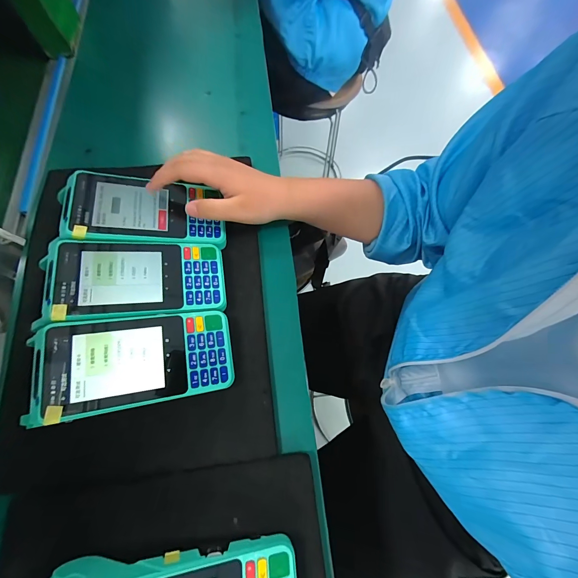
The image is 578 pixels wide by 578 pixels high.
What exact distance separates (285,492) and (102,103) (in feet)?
2.24

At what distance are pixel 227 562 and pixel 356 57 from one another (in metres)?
1.02

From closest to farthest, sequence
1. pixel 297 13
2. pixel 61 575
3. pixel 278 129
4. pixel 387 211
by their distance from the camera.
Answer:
pixel 61 575
pixel 387 211
pixel 297 13
pixel 278 129

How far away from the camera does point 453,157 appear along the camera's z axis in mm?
310

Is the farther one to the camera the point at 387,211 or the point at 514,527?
the point at 387,211

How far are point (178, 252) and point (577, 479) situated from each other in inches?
12.85

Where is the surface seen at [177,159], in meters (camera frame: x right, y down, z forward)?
(-0.114, -0.131, 0.295)

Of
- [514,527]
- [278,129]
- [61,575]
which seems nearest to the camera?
[514,527]

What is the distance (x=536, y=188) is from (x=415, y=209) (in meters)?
0.16

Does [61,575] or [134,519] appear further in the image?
[134,519]

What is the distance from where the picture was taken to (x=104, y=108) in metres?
0.54

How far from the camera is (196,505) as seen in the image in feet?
0.79

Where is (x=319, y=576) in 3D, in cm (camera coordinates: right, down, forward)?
(2.4, 22.8, 23.0)

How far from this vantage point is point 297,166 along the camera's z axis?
156.9 centimetres

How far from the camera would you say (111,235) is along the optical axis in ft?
0.90

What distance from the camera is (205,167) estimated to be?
28.5 centimetres

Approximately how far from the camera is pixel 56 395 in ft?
0.71

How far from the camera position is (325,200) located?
0.34 metres

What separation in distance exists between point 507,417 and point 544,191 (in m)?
0.14

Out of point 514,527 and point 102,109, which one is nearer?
point 514,527

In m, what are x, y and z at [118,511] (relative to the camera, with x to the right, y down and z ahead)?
(-0.138, 0.180, 0.235)

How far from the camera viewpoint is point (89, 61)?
0.52 m

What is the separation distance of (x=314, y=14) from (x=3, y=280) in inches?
33.44
